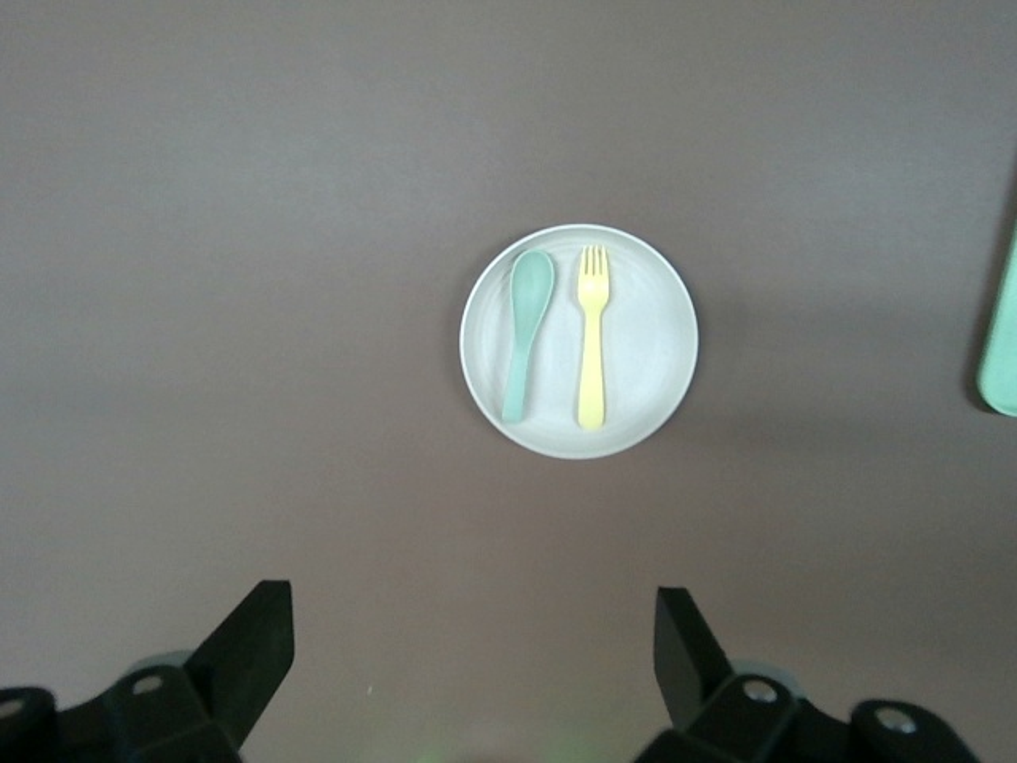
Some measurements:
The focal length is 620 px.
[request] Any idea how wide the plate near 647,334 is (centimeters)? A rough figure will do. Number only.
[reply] 20
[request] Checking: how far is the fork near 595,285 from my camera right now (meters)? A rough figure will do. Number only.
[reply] 0.52
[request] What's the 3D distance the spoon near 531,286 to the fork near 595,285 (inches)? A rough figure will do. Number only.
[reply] 2
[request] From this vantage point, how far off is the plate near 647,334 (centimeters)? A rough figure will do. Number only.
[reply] 53
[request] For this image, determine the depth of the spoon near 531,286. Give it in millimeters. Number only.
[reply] 520
